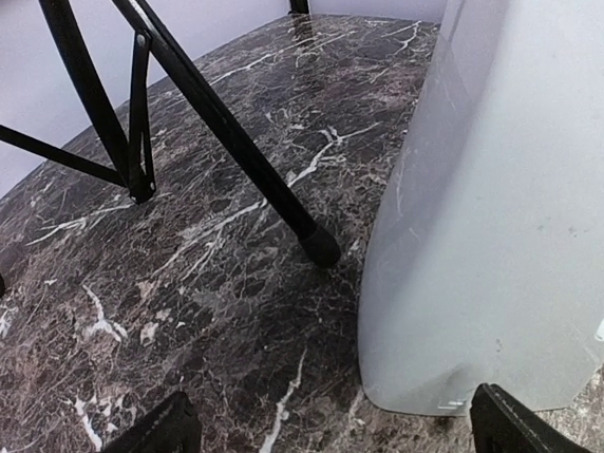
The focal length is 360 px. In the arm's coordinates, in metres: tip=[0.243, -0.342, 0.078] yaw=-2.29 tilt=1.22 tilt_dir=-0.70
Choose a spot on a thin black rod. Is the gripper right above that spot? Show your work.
Thin black rod: at (82, 165)
Where the gripper would land: (350, 450)
Error right in the picture ≈ -0.194 m
Error up in the picture ≈ 0.170 m
Picture right, in the arm's axes = (cos(yaw), sin(yaw)) = (cos(-2.29), sin(-2.29)) = (-0.659, -0.752)
Picture up, in the arm's axes = (-sin(yaw), cos(yaw)) = (0.752, -0.659)
Move = error right × picture right + error up × picture up = -0.194 × (-0.659, -0.752) + 0.170 × (0.752, -0.659) = (0.256, 0.034) m
Target = tip + move = (0.243, -0.342) + (0.256, 0.034) = (0.499, -0.308) m
Length of the move = √(0.256² + 0.034²) = 0.258 m
Lined up (within 0.02 m)? 0.258 ≥ 0.02, so no
